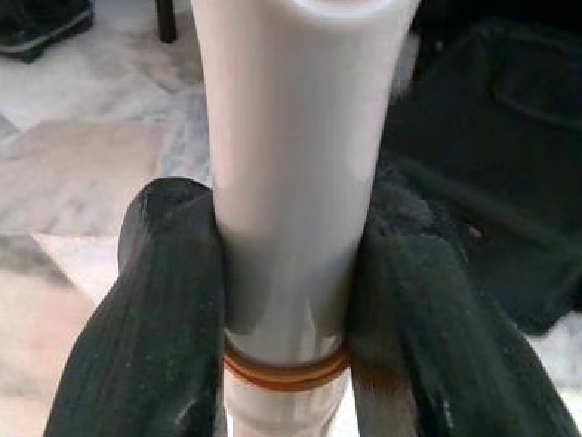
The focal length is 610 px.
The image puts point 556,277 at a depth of 866 millimeters.
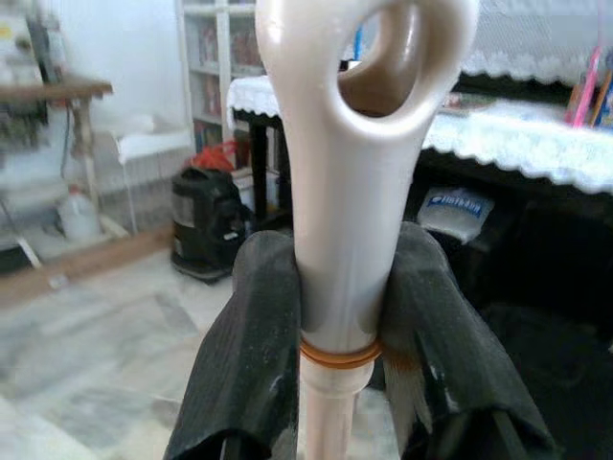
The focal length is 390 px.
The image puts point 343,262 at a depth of 75 millimeters.
